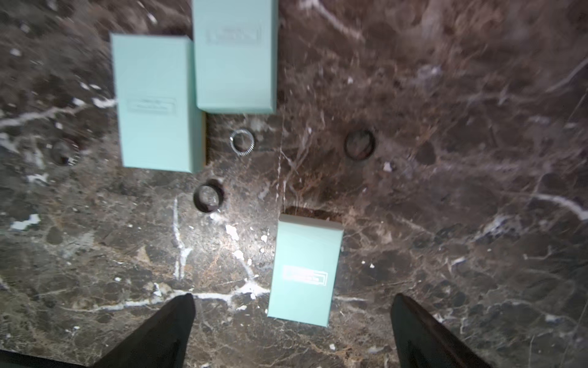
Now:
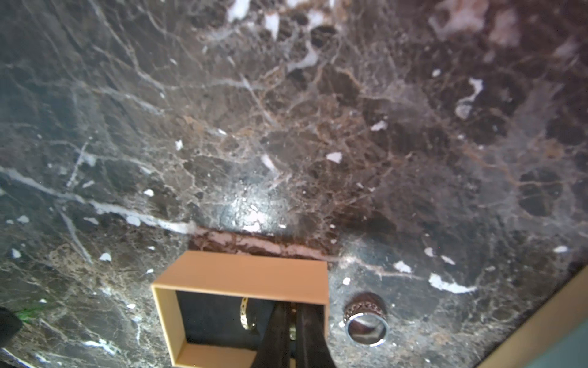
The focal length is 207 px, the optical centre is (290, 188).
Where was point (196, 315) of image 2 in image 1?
out of view
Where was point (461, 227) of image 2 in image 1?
[89, 64]
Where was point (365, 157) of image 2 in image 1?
[27, 47]
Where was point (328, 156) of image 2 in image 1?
[12, 54]
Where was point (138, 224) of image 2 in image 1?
out of view
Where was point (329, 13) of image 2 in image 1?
out of view
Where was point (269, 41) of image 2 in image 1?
out of view
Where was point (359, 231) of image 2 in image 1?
[48, 90]
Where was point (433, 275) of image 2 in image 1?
[95, 100]
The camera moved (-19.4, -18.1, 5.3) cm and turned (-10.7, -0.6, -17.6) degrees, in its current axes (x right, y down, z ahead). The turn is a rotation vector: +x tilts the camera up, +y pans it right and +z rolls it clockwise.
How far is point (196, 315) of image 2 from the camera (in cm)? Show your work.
In image 1: out of view, so can't triangulate
Depth ≈ 10.9 cm
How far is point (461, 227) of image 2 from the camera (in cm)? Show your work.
In image 1: (89, 64)
Lens distortion: small, but non-square pixels can throw off triangulation
Depth ≈ 8.9 cm
